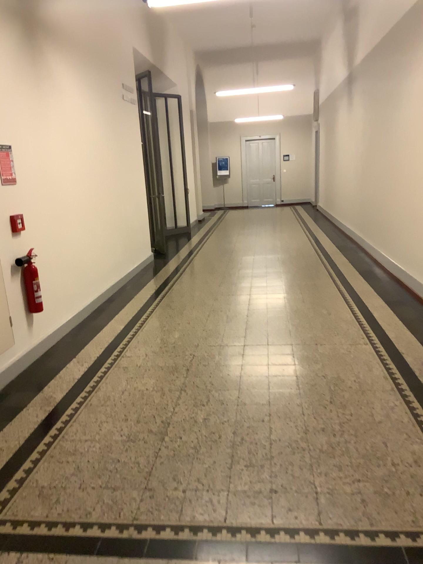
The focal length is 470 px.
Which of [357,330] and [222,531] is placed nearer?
[222,531]

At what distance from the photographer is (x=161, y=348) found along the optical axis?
3.93 metres

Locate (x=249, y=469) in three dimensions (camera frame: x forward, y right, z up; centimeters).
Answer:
(232, 19, -96)

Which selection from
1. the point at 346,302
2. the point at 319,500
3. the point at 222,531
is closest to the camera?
the point at 222,531

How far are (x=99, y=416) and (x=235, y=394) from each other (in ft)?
2.89

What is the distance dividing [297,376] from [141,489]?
1458mm

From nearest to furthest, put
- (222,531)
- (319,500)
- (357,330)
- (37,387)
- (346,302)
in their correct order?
(222,531) < (319,500) < (37,387) < (357,330) < (346,302)

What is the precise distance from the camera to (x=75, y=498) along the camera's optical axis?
85.7 inches

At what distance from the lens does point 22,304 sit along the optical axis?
3816 millimetres

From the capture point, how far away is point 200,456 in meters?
2.44

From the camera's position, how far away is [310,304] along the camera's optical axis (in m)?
4.82

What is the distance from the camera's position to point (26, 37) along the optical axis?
403 cm

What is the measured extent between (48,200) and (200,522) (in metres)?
3.24

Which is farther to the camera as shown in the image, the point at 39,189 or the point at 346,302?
the point at 346,302

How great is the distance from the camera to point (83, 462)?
2.44 meters

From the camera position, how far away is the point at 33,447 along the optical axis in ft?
8.53

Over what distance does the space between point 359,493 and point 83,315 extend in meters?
3.53

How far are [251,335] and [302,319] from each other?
60 cm

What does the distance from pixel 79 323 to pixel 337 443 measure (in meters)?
3.03

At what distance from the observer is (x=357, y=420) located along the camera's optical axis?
2.69 m

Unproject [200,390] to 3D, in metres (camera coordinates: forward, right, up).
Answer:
(3.17, -0.07, -0.78)

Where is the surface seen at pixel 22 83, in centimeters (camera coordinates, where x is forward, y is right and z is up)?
(386, -156, 159)

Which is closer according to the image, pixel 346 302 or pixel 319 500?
pixel 319 500
